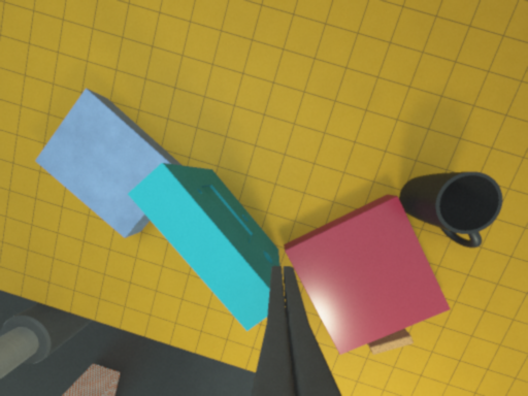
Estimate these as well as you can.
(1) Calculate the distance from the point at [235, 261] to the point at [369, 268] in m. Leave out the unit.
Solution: 0.207
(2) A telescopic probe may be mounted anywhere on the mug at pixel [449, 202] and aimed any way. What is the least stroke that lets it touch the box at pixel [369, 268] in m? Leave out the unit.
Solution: 0.008
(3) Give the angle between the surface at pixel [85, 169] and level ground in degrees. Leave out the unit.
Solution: 0
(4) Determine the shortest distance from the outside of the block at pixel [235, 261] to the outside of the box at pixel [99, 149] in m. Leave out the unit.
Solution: 0.016
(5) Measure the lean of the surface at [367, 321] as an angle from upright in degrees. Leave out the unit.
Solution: 90
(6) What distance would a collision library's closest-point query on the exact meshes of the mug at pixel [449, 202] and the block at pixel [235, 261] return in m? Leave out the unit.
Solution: 0.189
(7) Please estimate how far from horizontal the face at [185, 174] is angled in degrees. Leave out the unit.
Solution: 90
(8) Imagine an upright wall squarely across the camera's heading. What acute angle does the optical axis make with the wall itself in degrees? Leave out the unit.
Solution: 7
